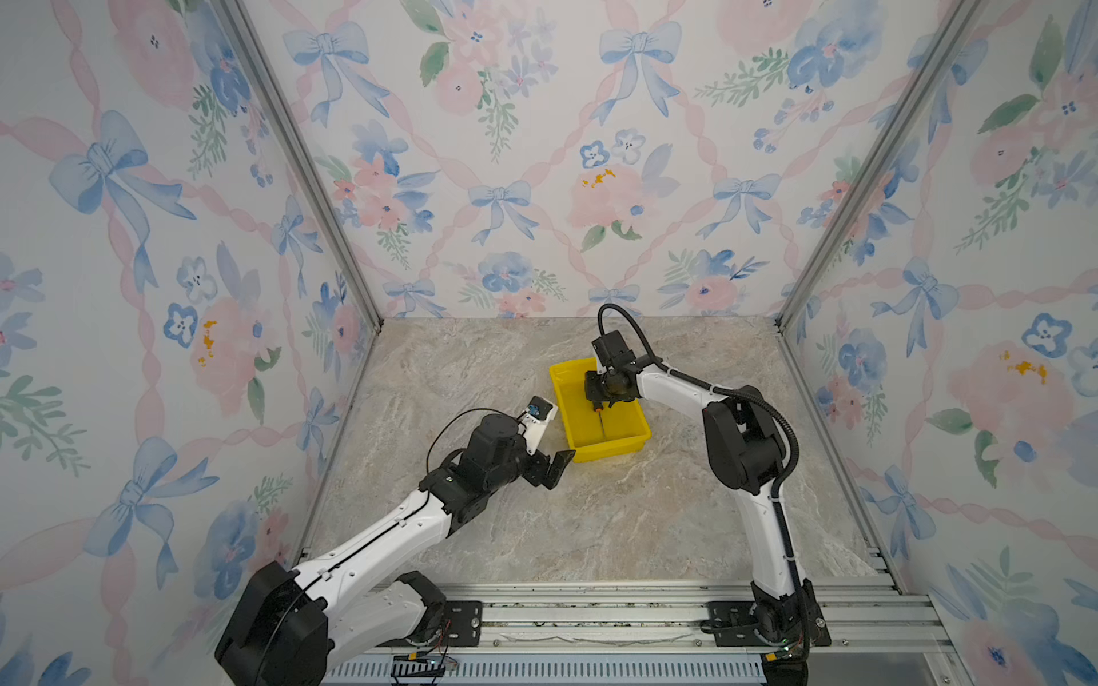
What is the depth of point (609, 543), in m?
0.85
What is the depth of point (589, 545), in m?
0.84
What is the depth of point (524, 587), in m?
0.82
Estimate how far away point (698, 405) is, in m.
0.64
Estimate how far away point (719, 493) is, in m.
0.91
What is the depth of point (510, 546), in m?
0.84
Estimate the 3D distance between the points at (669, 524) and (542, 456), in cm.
35.0
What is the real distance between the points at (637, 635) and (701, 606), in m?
0.13
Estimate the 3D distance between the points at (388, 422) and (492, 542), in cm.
39.0
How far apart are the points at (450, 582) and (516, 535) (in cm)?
14.6
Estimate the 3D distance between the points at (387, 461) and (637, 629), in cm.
61.4
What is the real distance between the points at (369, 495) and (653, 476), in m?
0.61
